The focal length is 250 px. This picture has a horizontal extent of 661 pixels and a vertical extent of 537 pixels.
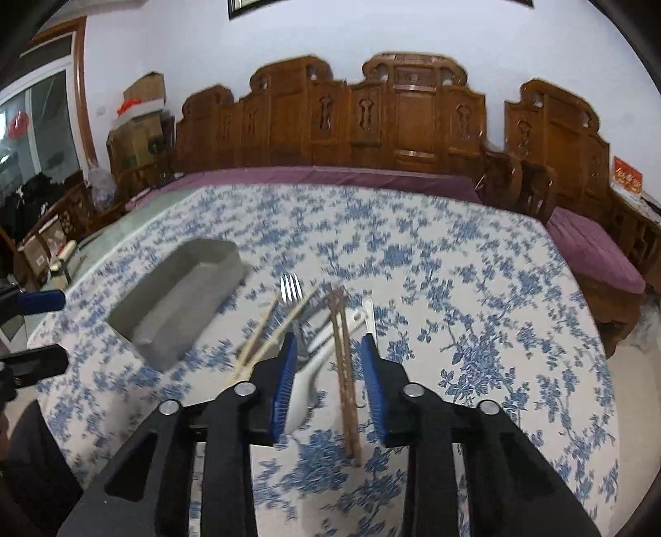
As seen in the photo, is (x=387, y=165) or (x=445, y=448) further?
(x=387, y=165)

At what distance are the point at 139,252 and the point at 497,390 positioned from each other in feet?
2.324

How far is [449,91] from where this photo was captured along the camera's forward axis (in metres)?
0.863

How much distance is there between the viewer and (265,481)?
158 millimetres

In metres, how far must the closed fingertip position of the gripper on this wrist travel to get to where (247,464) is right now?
0.082

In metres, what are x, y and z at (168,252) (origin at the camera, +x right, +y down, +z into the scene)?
(-0.343, -0.056, 0.465)

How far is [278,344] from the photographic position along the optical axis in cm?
27.0

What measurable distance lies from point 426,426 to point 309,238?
0.411m

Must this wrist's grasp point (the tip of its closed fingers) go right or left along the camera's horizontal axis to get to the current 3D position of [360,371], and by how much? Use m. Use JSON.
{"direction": "right", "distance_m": 0.030}

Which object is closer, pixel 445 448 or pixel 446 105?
pixel 445 448

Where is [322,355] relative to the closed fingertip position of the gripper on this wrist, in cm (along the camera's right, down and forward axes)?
(-0.8, 4.3, 12.8)

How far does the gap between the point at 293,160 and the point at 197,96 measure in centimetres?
102.8

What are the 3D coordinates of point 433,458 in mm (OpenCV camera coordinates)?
(27, 46, 49)

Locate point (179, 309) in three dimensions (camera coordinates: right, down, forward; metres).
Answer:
(-0.171, 0.035, 0.254)

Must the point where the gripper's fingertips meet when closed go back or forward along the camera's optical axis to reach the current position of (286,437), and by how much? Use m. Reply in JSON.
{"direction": "forward", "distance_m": 0.063}

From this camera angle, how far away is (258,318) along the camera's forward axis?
1.014 ft

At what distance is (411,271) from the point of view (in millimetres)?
358

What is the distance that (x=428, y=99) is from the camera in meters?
0.926

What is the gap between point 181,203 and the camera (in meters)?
0.715

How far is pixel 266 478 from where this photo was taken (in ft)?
0.525

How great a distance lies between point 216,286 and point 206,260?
117 mm

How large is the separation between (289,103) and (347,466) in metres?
1.540

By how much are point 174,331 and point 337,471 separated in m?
0.224

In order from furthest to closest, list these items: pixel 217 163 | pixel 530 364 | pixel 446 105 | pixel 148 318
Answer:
pixel 217 163
pixel 446 105
pixel 148 318
pixel 530 364

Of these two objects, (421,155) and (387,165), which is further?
(387,165)

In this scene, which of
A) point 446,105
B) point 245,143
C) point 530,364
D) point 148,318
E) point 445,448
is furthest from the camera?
point 245,143

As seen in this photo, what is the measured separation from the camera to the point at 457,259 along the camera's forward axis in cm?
37.5
